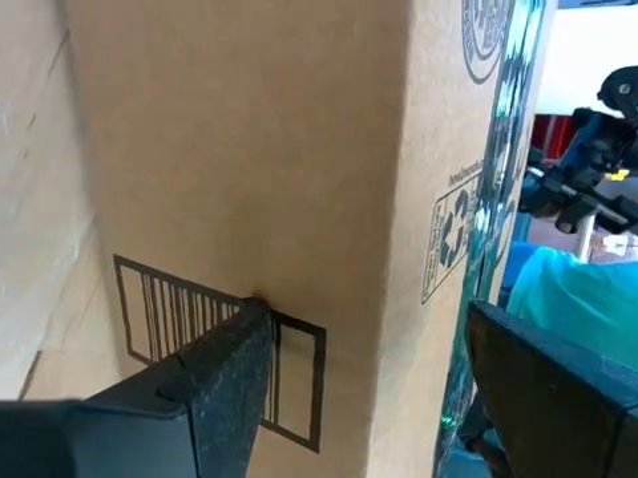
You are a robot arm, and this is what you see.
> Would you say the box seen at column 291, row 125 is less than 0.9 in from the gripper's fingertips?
no
